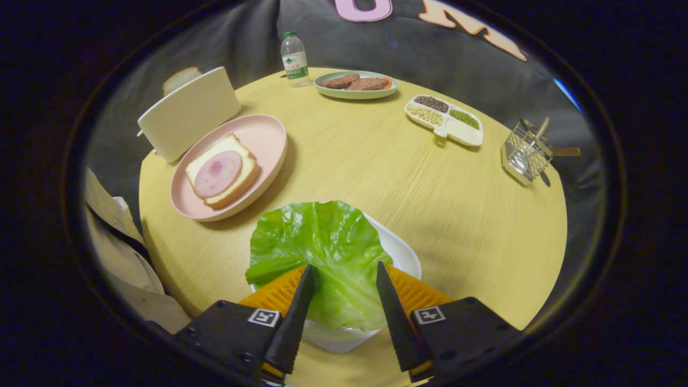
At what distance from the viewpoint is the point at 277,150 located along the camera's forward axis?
9.28 inches

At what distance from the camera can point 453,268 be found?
14.7cm

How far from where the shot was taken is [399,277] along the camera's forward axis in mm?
110

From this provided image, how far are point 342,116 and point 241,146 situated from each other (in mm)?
187

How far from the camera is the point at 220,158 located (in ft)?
0.699

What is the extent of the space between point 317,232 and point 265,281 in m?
0.071

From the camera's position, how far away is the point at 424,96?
322 millimetres

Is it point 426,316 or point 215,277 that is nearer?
point 426,316

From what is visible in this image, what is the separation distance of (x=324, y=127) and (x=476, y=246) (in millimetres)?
304

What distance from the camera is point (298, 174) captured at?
9.01 inches

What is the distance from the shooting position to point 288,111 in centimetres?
32.8

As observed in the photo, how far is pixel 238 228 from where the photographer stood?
0.189 m

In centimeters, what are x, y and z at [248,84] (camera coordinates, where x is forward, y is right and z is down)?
(50.7, -39.3, -51.4)

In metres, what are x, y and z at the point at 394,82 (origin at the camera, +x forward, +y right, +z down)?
(0.350, 0.124, -0.326)

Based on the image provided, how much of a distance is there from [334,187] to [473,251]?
19.1 cm

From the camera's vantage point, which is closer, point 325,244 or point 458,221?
point 325,244

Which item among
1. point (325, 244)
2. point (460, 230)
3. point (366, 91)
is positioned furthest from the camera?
point (366, 91)

